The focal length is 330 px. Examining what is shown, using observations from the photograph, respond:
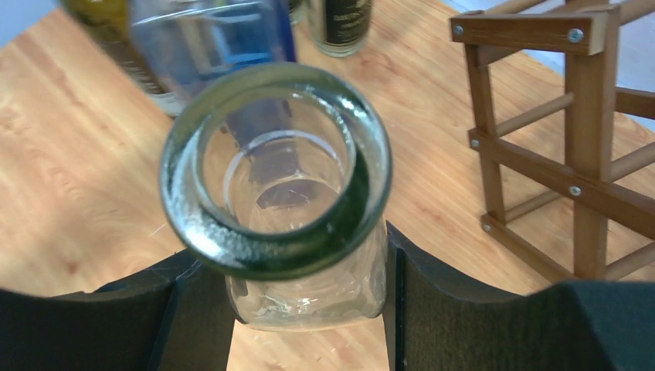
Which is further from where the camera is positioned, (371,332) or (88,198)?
(88,198)

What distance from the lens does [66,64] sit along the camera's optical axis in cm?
47.0

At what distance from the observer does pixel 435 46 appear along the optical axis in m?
0.452

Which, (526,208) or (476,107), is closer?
(476,107)

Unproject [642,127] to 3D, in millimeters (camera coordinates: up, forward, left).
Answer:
(68, 403, -389)

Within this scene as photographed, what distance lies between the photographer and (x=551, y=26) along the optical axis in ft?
0.630

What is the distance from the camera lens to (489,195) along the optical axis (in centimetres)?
34.8

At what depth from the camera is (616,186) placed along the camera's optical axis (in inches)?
8.35

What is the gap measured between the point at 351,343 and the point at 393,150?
0.224m

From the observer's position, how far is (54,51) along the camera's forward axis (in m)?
0.478

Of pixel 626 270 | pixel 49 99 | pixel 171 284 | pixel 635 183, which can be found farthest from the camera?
pixel 49 99

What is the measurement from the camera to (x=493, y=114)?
11.79 inches

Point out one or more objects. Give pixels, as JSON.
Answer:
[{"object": "clear bottle", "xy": [277, 200]}]

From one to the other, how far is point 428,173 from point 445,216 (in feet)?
0.178

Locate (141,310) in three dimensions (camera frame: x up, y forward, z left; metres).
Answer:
(-0.023, 0.061, 0.034)

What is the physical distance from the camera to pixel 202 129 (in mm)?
80

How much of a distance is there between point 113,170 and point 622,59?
2.078 feet

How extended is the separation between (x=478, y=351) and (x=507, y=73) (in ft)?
1.539
